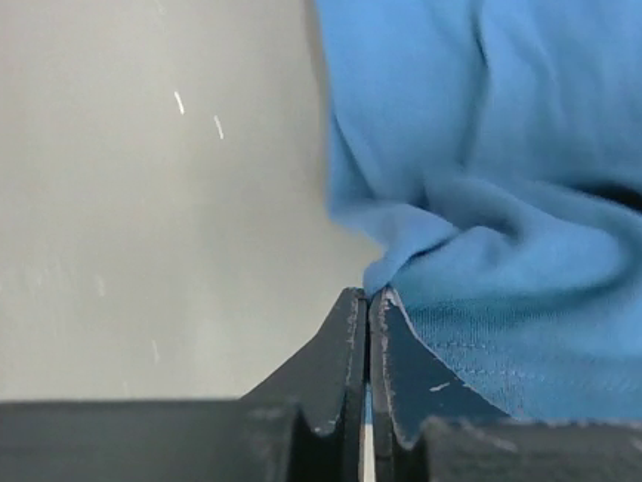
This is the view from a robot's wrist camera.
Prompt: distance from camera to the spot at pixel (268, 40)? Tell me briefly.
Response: Close to 27.7 cm.

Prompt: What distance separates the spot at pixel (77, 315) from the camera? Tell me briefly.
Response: Looks like 27.8 cm.

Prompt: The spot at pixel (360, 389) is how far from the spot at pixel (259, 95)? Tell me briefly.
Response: 21.6 cm

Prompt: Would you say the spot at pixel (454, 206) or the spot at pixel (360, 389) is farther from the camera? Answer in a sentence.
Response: That would be the spot at pixel (454, 206).

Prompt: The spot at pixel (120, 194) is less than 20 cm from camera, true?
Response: No.

